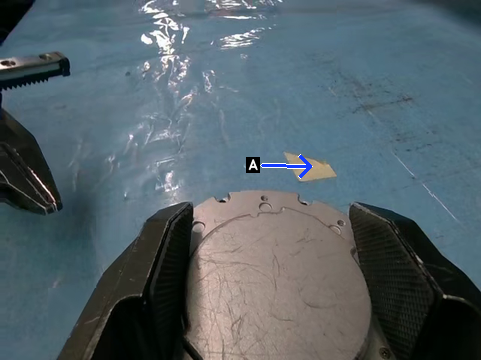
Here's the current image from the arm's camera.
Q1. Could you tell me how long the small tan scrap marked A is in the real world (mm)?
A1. 29

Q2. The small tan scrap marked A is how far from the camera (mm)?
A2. 194

